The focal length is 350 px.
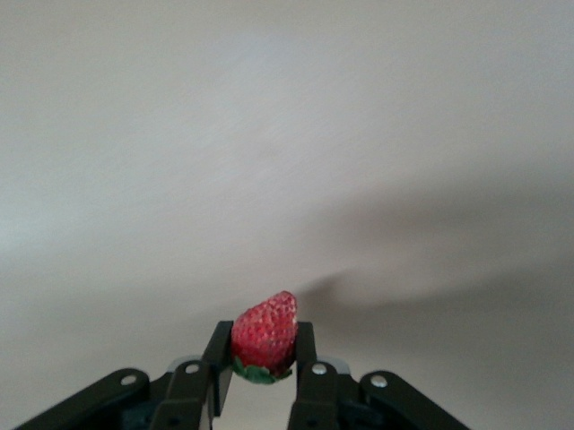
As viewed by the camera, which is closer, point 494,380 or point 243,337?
point 243,337

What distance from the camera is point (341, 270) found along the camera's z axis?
20.0cm

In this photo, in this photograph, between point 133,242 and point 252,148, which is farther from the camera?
point 133,242

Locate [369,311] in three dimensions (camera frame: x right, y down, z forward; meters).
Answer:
(0.046, 0.055, 0.200)

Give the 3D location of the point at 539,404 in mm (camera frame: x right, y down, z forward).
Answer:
(137, 103, 188)

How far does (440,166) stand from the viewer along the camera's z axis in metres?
0.183

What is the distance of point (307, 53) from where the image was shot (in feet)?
0.618

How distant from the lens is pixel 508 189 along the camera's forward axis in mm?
178

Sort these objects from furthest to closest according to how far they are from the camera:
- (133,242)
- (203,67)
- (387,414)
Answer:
1. (133,242)
2. (203,67)
3. (387,414)

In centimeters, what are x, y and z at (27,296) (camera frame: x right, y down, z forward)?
(-18.8, 5.7, 24.7)

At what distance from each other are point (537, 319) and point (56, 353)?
311 millimetres

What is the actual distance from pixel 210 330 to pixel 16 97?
200 millimetres

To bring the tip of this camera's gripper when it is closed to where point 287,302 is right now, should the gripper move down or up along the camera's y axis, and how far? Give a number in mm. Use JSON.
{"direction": "up", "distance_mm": 23}

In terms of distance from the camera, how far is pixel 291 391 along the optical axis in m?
0.217

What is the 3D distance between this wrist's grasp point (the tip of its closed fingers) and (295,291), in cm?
4.9

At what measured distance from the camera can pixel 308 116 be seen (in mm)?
193

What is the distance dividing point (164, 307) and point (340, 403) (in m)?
0.155

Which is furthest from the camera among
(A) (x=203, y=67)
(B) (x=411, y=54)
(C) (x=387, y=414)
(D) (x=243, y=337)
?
(A) (x=203, y=67)

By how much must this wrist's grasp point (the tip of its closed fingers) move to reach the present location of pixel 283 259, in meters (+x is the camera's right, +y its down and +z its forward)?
(0.008, -0.034, 0.042)

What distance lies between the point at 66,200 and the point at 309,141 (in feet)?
0.548

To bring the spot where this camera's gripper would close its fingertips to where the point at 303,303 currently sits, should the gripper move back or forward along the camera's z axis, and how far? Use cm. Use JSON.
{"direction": "forward", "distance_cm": 4.4}

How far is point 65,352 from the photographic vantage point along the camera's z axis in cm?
24.7

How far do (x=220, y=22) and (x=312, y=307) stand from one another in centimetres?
17.3

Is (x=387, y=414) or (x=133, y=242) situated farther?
(x=133, y=242)

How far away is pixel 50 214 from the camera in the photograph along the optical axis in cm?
23.4

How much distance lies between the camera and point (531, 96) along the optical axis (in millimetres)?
170

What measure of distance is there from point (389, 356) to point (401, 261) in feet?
0.190
